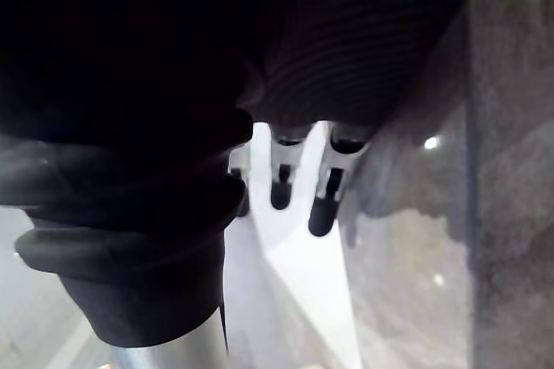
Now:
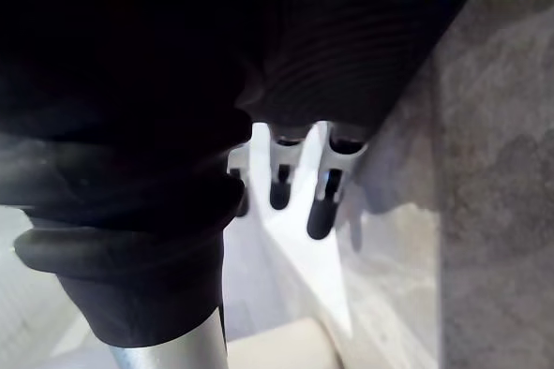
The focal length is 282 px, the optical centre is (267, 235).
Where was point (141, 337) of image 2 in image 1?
on the gripper
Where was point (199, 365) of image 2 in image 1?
on the gripper
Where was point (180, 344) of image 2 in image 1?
on the gripper
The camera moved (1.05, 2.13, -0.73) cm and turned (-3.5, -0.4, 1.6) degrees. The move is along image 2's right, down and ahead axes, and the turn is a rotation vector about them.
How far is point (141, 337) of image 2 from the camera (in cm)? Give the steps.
In image 1: it moves with the camera, so can't triangulate
Depth ≈ 7.7 cm
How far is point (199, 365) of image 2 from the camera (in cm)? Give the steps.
In image 1: it moves with the camera, so can't triangulate
Depth ≈ 8.9 cm
